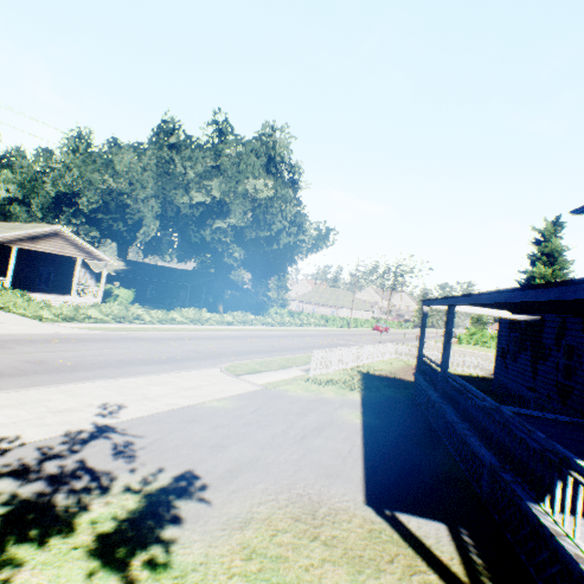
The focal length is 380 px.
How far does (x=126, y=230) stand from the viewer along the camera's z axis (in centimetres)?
5784

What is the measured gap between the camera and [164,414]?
34.3 feet

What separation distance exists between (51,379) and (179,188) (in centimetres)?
2567

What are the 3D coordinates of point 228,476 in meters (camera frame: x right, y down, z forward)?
(-1.25, 3.56, 7.53)

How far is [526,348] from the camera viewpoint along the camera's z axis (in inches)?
713

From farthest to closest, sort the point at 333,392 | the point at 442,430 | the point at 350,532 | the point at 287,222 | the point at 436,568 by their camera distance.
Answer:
the point at 287,222 > the point at 333,392 > the point at 442,430 > the point at 350,532 > the point at 436,568

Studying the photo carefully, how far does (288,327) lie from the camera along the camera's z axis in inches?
1839

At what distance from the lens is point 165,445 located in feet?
27.8

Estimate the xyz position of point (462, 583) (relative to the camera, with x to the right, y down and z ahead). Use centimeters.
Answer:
(238, 405, 552)

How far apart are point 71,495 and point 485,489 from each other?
7.67 meters

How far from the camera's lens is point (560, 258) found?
39142 millimetres

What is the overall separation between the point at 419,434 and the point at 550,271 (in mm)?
35840

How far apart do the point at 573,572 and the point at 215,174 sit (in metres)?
34.8

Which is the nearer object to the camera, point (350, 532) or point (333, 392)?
point (350, 532)

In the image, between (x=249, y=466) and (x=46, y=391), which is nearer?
(x=249, y=466)

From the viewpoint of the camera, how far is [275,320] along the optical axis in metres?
45.1

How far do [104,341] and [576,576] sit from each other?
782 inches

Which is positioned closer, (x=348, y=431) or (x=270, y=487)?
(x=270, y=487)

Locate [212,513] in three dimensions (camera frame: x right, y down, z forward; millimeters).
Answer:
(-1278, 3535, 6254)

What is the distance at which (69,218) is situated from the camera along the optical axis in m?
53.4

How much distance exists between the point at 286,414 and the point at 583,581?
26.8ft

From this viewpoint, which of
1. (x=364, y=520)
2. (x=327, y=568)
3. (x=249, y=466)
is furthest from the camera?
(x=249, y=466)

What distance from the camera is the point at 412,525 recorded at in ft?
22.3
